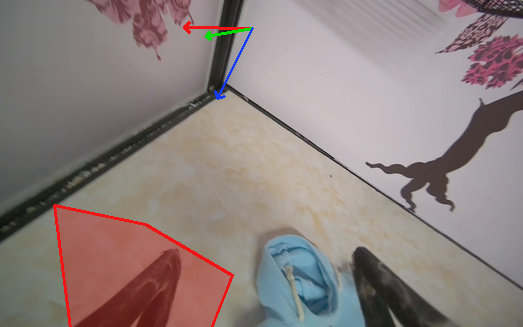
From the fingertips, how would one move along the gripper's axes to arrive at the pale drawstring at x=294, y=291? 3.9 centimeters to the right; 15.3 centimeters down; 6.9 centimeters forward
